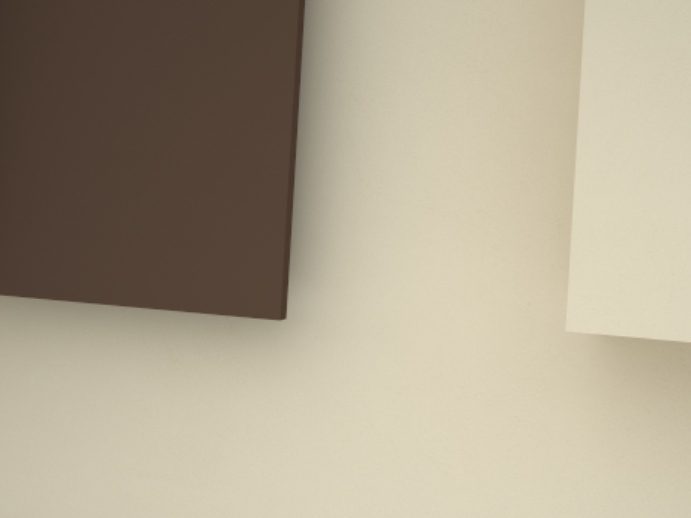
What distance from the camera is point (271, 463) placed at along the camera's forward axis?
323 cm

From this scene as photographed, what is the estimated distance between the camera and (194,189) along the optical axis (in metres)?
3.12

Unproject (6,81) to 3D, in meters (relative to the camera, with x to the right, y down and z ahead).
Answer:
(-0.80, -0.43, 3.26)

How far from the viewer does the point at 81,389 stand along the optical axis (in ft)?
11.1

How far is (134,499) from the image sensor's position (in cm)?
335

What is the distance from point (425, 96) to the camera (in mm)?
3054

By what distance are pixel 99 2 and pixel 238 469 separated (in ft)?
3.78

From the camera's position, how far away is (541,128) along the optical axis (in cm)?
297

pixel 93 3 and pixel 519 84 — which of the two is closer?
pixel 519 84

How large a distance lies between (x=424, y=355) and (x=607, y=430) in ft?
1.49

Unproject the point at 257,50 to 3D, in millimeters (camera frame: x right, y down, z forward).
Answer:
(-199, -476, 3047)

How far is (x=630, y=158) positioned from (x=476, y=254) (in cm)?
52

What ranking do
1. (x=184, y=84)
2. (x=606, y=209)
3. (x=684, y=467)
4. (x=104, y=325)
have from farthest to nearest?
(x=104, y=325), (x=184, y=84), (x=684, y=467), (x=606, y=209)

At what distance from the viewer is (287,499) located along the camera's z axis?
127 inches

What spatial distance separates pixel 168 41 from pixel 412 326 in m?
0.87

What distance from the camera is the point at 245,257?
3084mm

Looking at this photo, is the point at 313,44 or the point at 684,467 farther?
the point at 313,44

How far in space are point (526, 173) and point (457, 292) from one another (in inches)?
12.5

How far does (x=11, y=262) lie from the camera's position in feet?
10.8

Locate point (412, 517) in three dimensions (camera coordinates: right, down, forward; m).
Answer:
(0.16, 0.59, 3.12)

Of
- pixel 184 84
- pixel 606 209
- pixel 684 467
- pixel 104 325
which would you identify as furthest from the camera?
pixel 104 325

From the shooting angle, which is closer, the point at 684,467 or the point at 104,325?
the point at 684,467

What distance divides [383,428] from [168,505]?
58 cm
